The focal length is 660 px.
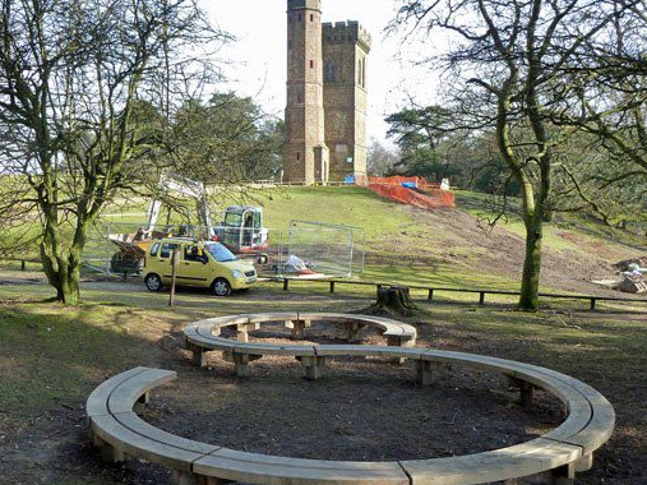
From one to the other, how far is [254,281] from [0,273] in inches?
340

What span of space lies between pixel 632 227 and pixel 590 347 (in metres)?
46.6

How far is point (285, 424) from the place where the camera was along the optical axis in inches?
287

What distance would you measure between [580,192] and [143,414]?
12.5 meters

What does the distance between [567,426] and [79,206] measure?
26.1 feet

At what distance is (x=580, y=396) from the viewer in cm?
685

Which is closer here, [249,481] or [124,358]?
[249,481]

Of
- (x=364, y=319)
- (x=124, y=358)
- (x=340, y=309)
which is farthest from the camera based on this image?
(x=340, y=309)

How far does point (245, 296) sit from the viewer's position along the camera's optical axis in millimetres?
18281

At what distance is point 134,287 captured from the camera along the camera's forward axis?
19.8m

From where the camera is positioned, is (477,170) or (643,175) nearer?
(477,170)

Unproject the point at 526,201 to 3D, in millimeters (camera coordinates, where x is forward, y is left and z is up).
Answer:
(15741, -4787, 976)

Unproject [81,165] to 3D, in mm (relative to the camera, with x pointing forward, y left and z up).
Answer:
(10874, 3994, 1270)

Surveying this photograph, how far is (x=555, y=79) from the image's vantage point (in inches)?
353

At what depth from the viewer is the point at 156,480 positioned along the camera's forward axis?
18.7ft

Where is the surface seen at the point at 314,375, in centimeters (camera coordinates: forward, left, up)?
(925, 13, -187)

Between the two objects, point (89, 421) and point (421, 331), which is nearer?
point (89, 421)

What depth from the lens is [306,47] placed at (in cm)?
6846

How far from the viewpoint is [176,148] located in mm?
11266

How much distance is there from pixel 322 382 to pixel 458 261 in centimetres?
2393

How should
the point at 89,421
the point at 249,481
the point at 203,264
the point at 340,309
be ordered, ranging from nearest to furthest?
the point at 249,481 → the point at 89,421 → the point at 340,309 → the point at 203,264

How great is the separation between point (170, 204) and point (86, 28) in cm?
299

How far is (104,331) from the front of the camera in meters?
10.2
